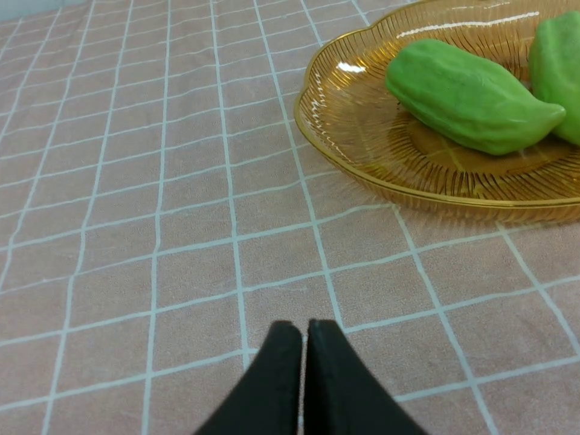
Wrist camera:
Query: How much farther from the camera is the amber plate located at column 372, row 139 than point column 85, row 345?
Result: Around 3.4 inches deeper.
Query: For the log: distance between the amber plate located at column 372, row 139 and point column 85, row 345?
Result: Estimated: 8.6 inches.
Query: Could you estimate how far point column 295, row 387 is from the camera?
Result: 3.5 inches.
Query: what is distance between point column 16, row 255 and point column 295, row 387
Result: Best guess: 12.2 inches.
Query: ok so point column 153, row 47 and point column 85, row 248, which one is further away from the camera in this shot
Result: Farther: point column 153, row 47
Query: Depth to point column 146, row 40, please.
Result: Around 22.5 inches.
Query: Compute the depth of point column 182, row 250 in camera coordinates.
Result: Roughly 12.7 inches from the viewpoint.
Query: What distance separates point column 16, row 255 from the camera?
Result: The depth is 13.6 inches.
